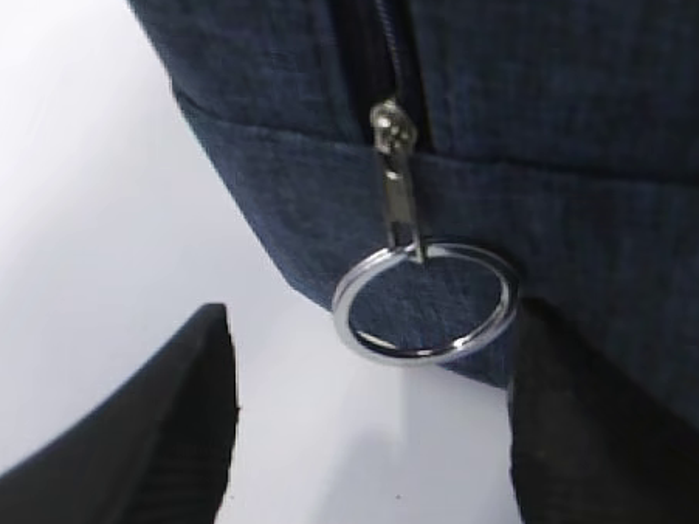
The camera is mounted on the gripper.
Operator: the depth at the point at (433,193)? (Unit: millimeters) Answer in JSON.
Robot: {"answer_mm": 115}
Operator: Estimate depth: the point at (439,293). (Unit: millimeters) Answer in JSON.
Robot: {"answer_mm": 141}
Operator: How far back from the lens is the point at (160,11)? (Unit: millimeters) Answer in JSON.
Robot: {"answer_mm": 105}
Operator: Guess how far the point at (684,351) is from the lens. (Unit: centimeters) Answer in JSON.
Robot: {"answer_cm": 12.0}
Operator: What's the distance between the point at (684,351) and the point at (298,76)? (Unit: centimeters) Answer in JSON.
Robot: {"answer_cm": 7.3}
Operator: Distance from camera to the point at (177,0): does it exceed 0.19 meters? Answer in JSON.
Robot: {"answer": false}
